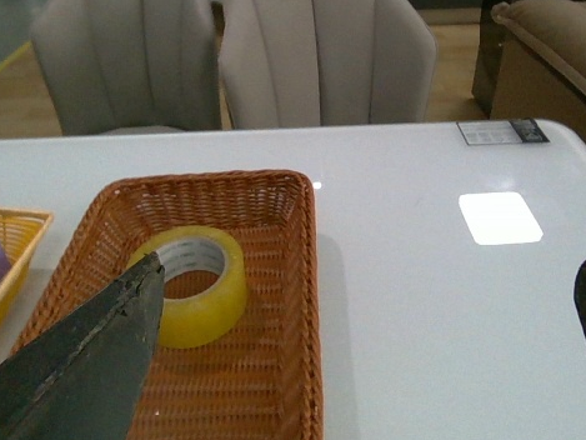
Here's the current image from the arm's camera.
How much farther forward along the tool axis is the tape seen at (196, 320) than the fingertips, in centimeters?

24 centimeters.

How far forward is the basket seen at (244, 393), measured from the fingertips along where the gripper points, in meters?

0.19 meters.

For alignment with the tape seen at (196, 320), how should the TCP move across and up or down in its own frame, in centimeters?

13 centimeters to the left; 28 centimeters down.

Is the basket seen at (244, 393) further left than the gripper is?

Yes.

